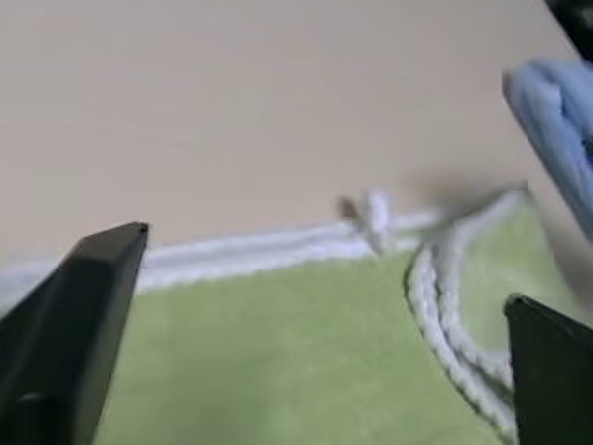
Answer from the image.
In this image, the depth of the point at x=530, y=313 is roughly 5 inches.
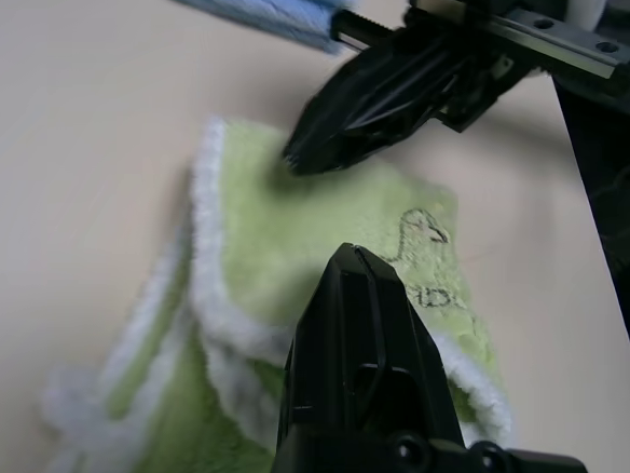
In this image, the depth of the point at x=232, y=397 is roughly 5 inches.
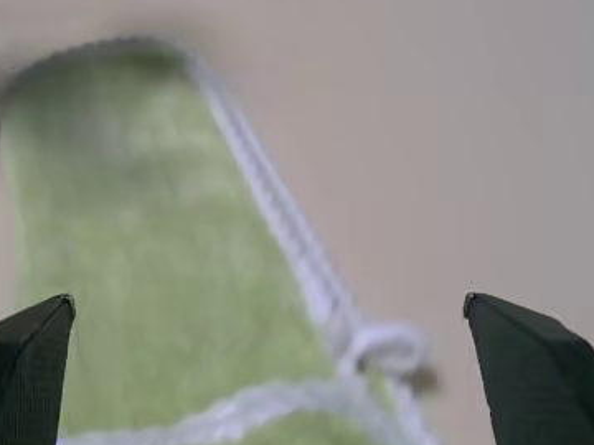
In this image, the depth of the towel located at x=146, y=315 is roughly 8 inches.
